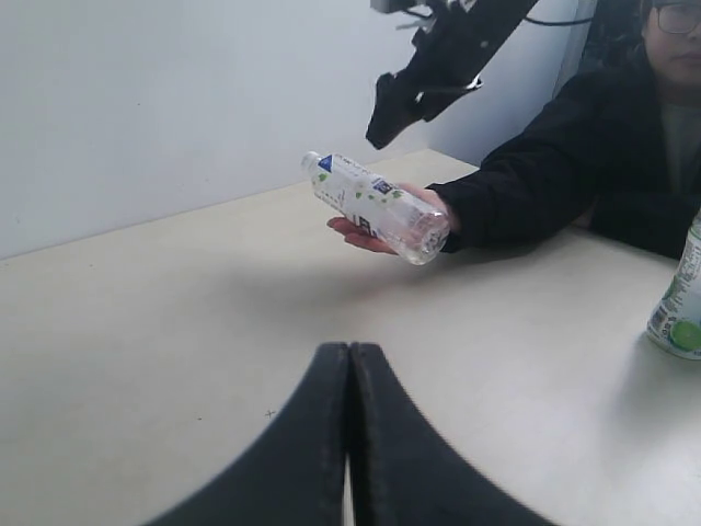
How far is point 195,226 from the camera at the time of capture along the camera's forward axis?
75.0 centimetres

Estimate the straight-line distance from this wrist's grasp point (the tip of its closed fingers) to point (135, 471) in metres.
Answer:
0.352

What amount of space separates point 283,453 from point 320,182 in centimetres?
51.9

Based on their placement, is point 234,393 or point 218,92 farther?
point 218,92

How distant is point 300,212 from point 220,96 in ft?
0.650

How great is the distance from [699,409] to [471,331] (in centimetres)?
21.6

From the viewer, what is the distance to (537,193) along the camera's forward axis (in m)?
0.726

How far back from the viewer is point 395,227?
523mm

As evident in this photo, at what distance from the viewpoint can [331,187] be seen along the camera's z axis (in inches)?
22.64

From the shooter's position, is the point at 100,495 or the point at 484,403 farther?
the point at 484,403

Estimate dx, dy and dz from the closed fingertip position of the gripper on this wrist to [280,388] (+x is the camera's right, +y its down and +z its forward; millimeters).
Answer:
(-62, 102, 365)

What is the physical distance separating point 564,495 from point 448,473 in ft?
1.335

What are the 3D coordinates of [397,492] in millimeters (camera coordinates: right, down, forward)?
(6, 30, 65)

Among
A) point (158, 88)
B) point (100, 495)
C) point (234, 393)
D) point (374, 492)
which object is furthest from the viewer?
point (158, 88)

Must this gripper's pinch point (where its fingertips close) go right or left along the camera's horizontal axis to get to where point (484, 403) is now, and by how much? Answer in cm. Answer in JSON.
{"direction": "right", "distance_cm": 12.1}

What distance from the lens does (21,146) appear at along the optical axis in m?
0.604

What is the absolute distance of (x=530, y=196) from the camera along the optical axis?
71.5 centimetres

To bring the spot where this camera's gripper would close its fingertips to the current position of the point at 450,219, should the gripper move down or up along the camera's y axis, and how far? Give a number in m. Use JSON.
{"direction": "up", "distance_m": 0.055}

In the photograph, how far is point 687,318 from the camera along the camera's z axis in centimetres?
54.1

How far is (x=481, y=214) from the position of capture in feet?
2.181

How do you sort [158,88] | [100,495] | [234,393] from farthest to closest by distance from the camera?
[158,88] → [234,393] → [100,495]

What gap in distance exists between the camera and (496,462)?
1.421ft

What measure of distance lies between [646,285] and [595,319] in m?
0.130

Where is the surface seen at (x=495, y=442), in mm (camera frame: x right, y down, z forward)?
(122, 169, 451)

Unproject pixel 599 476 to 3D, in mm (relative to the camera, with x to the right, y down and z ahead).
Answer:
(198, 187, 430)

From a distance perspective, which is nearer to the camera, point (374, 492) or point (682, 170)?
point (374, 492)

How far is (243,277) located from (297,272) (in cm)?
6.5
